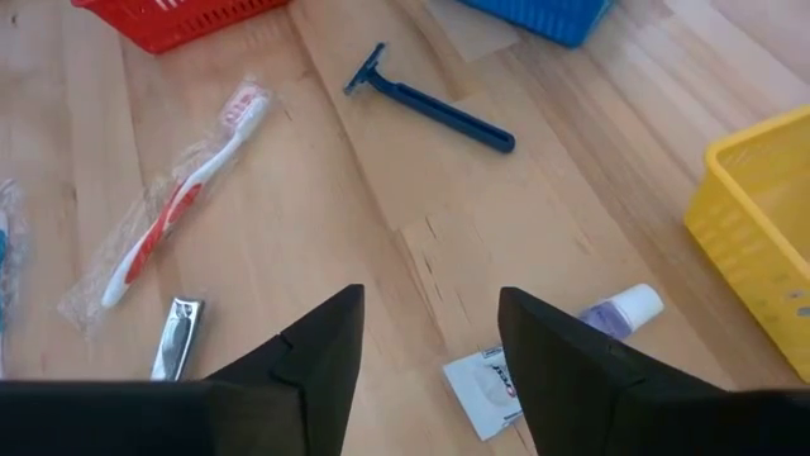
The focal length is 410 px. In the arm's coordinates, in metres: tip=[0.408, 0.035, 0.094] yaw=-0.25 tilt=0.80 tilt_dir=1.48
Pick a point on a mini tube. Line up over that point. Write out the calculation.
Mini tube: pixel (608, 310)
Spot straight below the gripper: (457, 351)
Gap right in the image ~ 0.068 m
Gap up in the image ~ 0.013 m
Image right, in the arm's axes = (cos(yaw), sin(yaw)) = (cos(-0.25), sin(-0.25)) = (0.969, -0.247)
Image up, in the arm's axes = (-sin(yaw), cos(yaw)) = (0.247, 0.969)
Move = gap right * image right + gap up * image up = 0.068 * (0.969, -0.247) + 0.013 * (0.247, 0.969) = (0.069, -0.004) m
Target = tip + move = (0.408, 0.035) + (0.069, -0.004) = (0.477, 0.031) m
Length of the move = sqrt(0.069**2 + (-0.004)**2) = 0.069 m
Lined up before the move (within 0.02 m)? 0.069 >= 0.02, so no
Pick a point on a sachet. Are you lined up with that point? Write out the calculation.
Sachet: pixel (481, 388)
Spot straight below the gripper: (457, 351)
Gap right in the image ~ 0.011 m
Gap up in the image ~ -0.018 m
Image right, in the arm's axes = (cos(yaw), sin(yaw)) = (cos(-0.25), sin(-0.25)) = (0.969, -0.247)
Image up, in the arm's axes = (-sin(yaw), cos(yaw)) = (0.247, 0.969)
Move = gap right * image right + gap up * image up = 0.011 * (0.969, -0.247) + (-0.018) * (0.247, 0.969) = (0.006, -0.020) m
Target = tip + move = (0.408, 0.035) + (0.006, -0.020) = (0.414, 0.015) m
Length of the move = sqrt(0.006**2 + (-0.020)**2) = 0.021 m
Lined up (within 0.02 m)? 0.021 >= 0.02, so no
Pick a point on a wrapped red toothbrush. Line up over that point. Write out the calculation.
Wrapped red toothbrush: pixel (184, 202)
Spot straight below the gripper: (457, 351)
Gap right in the image ~ -0.162 m
Gap up in the image ~ 0.090 m
Image right, in the arm's axes = (cos(yaw), sin(yaw)) = (cos(-0.25), sin(-0.25)) = (0.969, -0.247)
Image up, in the arm's axes = (-sin(yaw), cos(yaw)) = (0.247, 0.969)
Move = gap right * image right + gap up * image up = -0.162 * (0.969, -0.247) + 0.090 * (0.247, 0.969) = (-0.135, 0.127) m
Target = tip + move = (0.408, 0.035) + (-0.135, 0.127) = (0.273, 0.162) m
Length of the move = sqrt((-0.135)**2 + 0.127**2) = 0.185 m
Lined up before the move (within 0.02 m)? 0.185 >= 0.02, so no
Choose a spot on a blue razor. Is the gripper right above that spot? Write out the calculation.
Blue razor: pixel (430, 108)
Spot straight below the gripper: (457, 351)
Gap right in the image ~ -0.009 m
Gap up in the image ~ 0.143 m
Image right, in the arm's axes = (cos(yaw), sin(yaw)) = (cos(-0.25), sin(-0.25)) = (0.969, -0.247)
Image up, in the arm's axes = (-sin(yaw), cos(yaw)) = (0.247, 0.969)
Move = gap right * image right + gap up * image up = -0.009 * (0.969, -0.247) + 0.143 * (0.247, 0.969) = (0.027, 0.141) m
Target = tip + move = (0.408, 0.035) + (0.027, 0.141) = (0.435, 0.176) m
Length of the move = sqrt(0.027**2 + 0.141**2) = 0.144 m
Lined up (within 0.02 m)? 0.144 >= 0.02, so no
